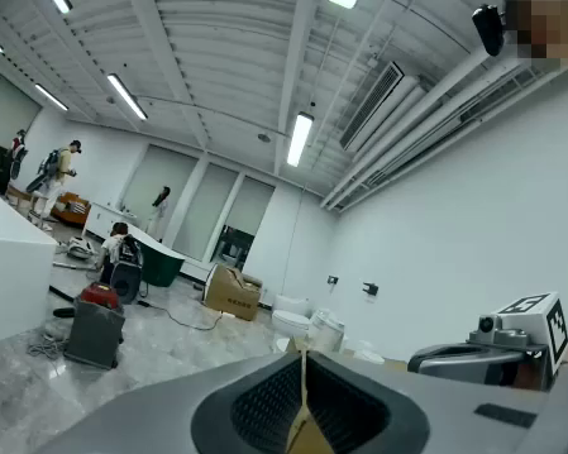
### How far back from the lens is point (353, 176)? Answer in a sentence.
It's about 2.87 m away.

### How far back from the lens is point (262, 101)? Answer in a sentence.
It's about 2.51 m away.

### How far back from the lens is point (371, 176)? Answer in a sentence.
It's about 2.58 m away.

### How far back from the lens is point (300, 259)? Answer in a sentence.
It's about 3.98 m away.

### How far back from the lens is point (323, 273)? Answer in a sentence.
It's about 3.57 m away.

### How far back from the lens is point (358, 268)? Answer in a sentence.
It's about 2.30 m away.

